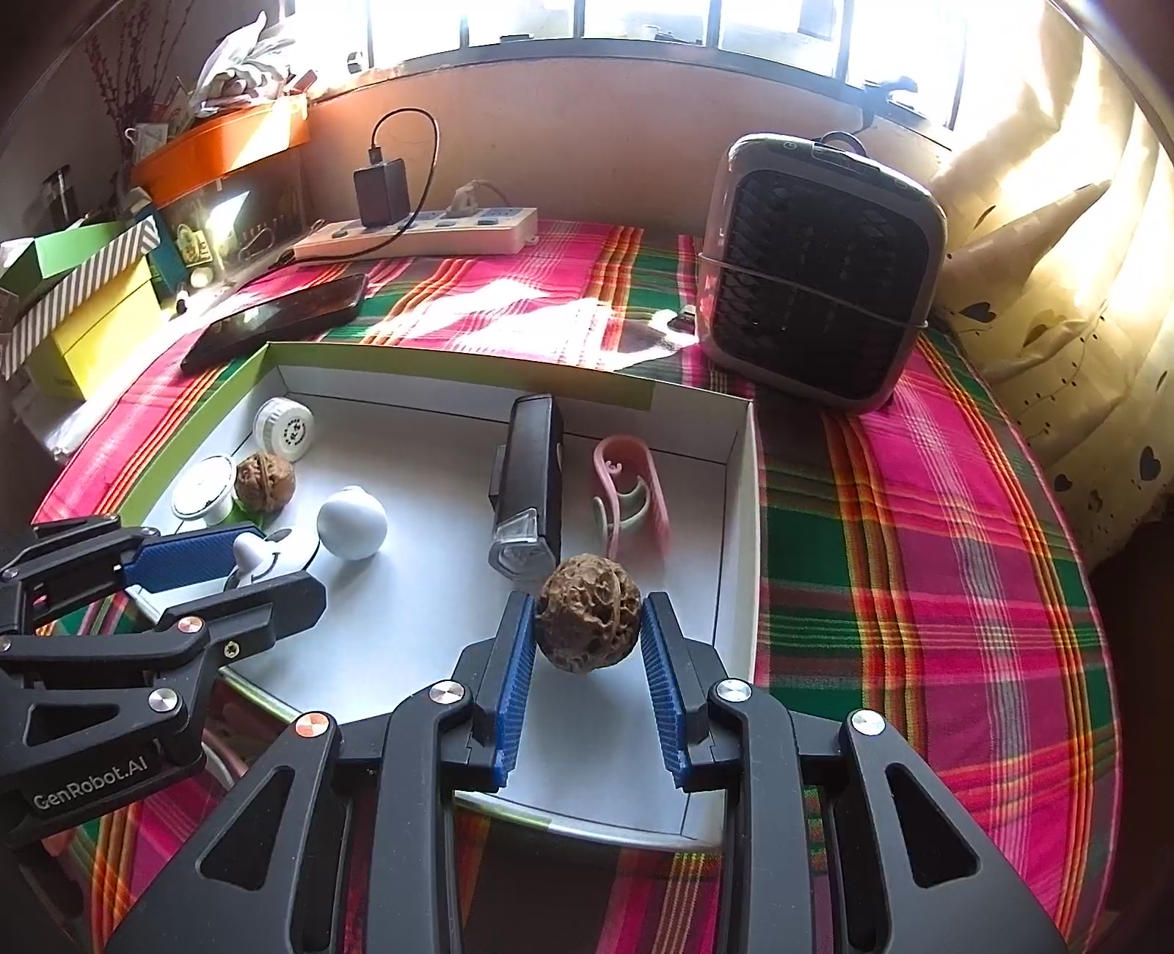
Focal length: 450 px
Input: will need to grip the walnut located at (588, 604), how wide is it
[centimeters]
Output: 2.6
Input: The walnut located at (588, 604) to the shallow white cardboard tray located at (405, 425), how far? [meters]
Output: 0.134
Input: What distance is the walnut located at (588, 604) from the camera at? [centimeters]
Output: 10.9
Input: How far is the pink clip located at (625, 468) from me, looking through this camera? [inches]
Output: 6.4
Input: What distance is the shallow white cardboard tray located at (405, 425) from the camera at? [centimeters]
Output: 19.6
